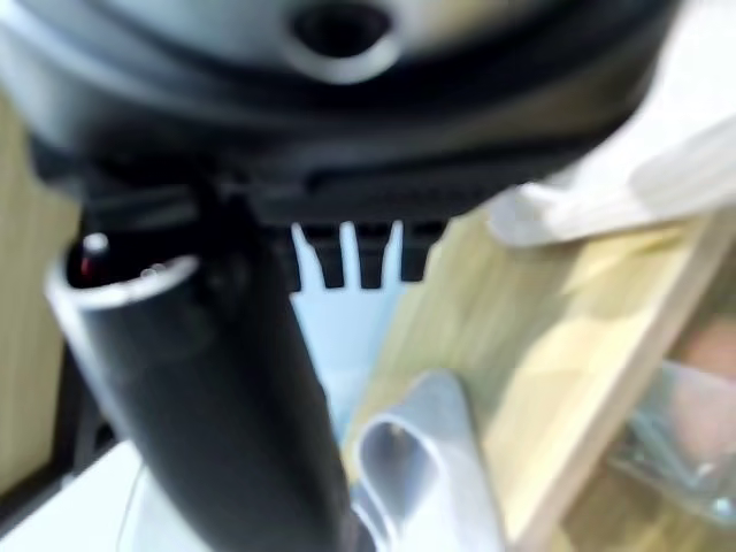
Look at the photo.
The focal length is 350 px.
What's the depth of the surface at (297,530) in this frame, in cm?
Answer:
8.1cm or so.
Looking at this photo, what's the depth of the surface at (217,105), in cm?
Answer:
Maybe 4.5cm.
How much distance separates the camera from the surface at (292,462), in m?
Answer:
Maybe 0.073m.
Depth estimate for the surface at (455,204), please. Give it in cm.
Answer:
Roughly 6.7cm.
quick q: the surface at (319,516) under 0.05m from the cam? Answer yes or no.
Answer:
No.
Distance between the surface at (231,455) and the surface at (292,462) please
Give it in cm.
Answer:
Close to 1.4cm.
